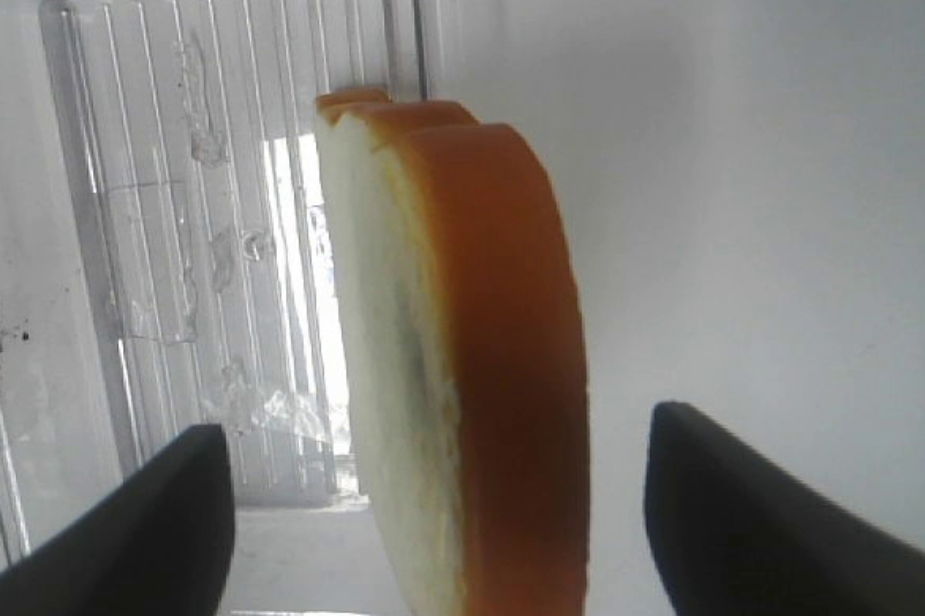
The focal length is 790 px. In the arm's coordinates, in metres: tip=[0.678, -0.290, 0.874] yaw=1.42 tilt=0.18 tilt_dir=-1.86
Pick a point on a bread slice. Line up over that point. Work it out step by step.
Bread slice: at (456, 387)
Where the gripper would land: (425, 467)
Error right in the image ≈ 0.005 m
Error up in the image ≈ 0.017 m
Image right, in the arm's axes = (cos(yaw), sin(yaw)) = (cos(1.42), sin(1.42)) = (0.150, 0.989)
Image up, in the arm's axes = (-sin(yaw), cos(yaw)) = (-0.989, 0.150)
Move = error right × image right + error up × image up = 0.005 × (0.150, 0.989) + 0.017 × (-0.989, 0.150) = (-0.016, 0.007) m
New position = tip + move = (0.678, -0.290) + (-0.016, 0.007) = (0.662, -0.283) m
Distance to move = √((-0.016)² + 0.007²) = 0.017 m
Lined up to begin with (within 0.02 m)? 0.017 < 0.02, so yes
